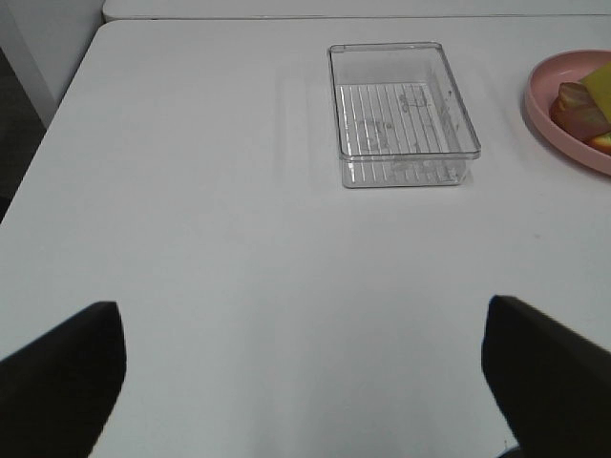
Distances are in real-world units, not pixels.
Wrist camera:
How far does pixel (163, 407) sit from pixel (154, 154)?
27 cm
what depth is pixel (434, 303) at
39 cm
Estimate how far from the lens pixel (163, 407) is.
34 cm
